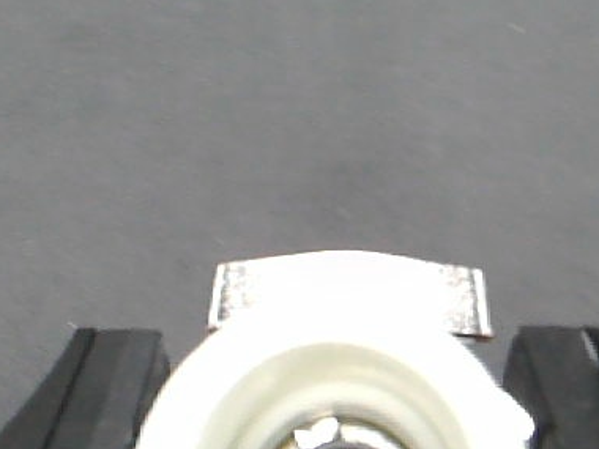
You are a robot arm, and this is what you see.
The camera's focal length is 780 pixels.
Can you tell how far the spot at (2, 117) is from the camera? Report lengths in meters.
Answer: About 0.545 meters.
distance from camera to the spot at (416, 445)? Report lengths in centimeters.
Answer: About 9.8 centimeters.
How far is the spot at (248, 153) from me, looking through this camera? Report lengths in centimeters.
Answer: About 53.0 centimeters.
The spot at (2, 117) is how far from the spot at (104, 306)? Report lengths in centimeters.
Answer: About 17.0 centimeters.
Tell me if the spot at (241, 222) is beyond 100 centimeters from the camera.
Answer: No.
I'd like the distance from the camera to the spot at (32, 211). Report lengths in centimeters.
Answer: About 50.4 centimeters.
